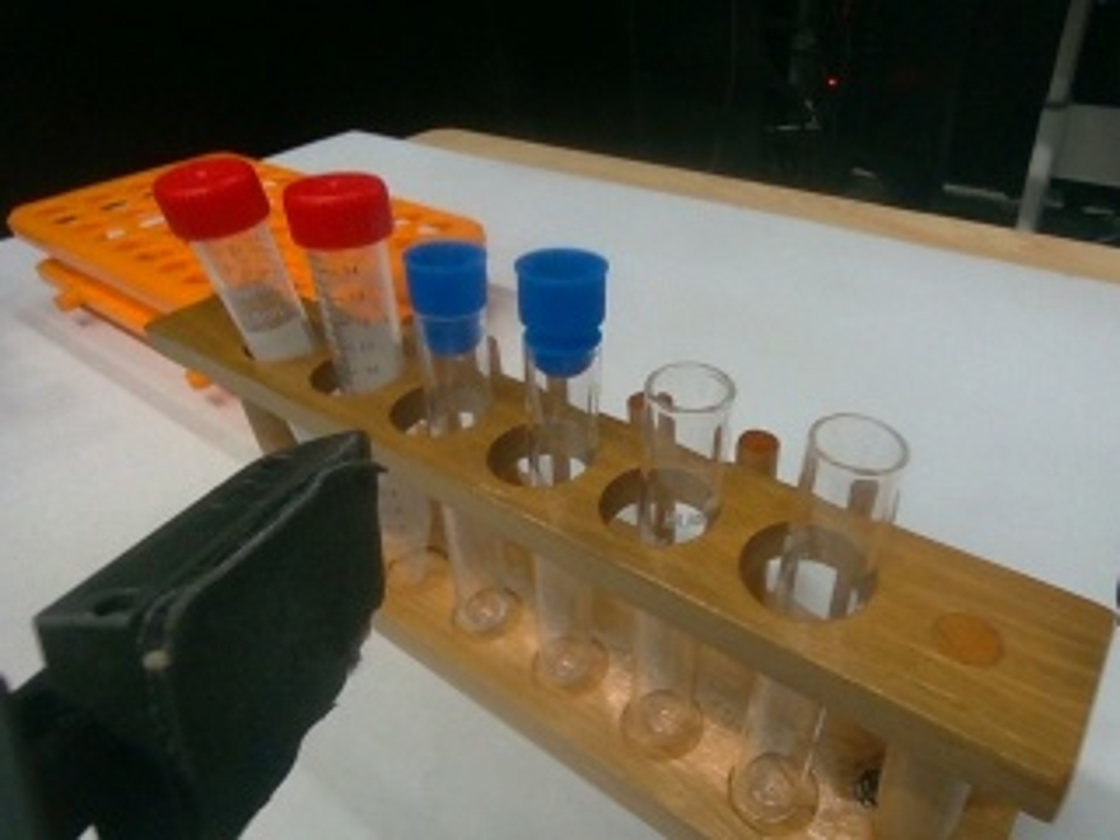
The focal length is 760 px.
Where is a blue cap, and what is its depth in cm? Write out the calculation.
Location: (561, 271)
Endpoints: (561, 250), (561, 376)
Apparent span = 376 - 250 = 126 px
True span ≈ 2.3 cm
Distance from the camera = focal length * true span / apparent span = 760 * 2.3 / 126 = 13.9 cm
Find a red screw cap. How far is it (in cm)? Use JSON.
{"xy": [341, 215], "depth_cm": 15.2}
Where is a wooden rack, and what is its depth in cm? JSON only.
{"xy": [985, 712], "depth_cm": 10.4}
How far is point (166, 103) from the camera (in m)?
1.090
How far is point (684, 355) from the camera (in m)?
0.347
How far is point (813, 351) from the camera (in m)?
0.346
